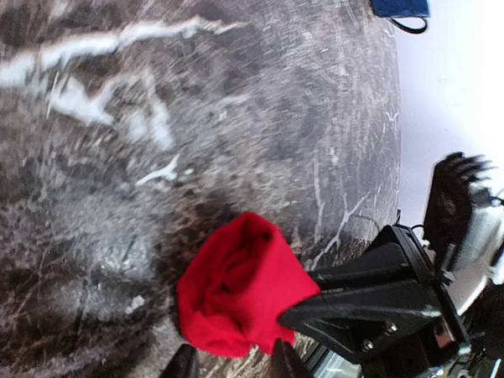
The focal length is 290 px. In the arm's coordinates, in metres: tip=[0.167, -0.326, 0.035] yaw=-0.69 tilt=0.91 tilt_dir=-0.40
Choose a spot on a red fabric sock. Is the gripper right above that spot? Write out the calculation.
Red fabric sock: at (246, 277)
Spot straight below the gripper: (192, 330)
Error right in the picture ≈ 0.018 m
Error up in the picture ≈ 0.020 m
Picture right, in the arm's axes = (cos(yaw), sin(yaw)) = (cos(-0.69), sin(-0.69)) = (0.771, -0.637)
Picture up, in the arm's axes = (-sin(yaw), cos(yaw)) = (0.637, 0.771)
Move = error right × picture right + error up × picture up = 0.018 × (0.771, -0.637) + 0.020 × (0.637, 0.771) = (0.027, 0.004) m
Target = tip + move = (0.167, -0.326) + (0.027, 0.004) = (0.194, -0.322) m
Distance to move = √(0.027² + 0.004²) = 0.027 m
Lined up (within 0.02 m)? 0.027 ≥ 0.02, so no
